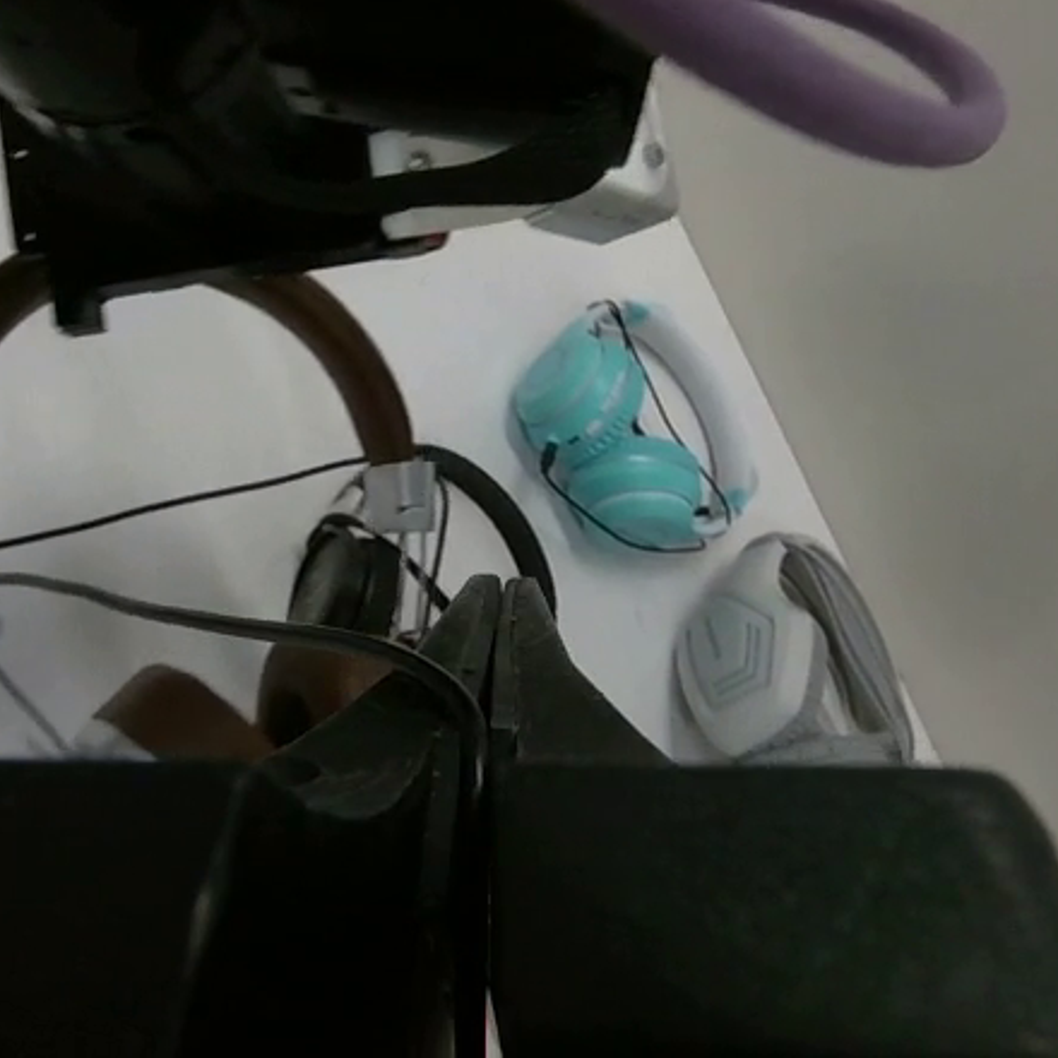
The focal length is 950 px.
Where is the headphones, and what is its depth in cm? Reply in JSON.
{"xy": [643, 491], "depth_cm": 57.0}
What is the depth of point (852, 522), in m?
0.77
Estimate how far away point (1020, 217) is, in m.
0.62
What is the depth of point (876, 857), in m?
0.03
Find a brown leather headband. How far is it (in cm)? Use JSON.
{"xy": [13, 289], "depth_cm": 25.8}
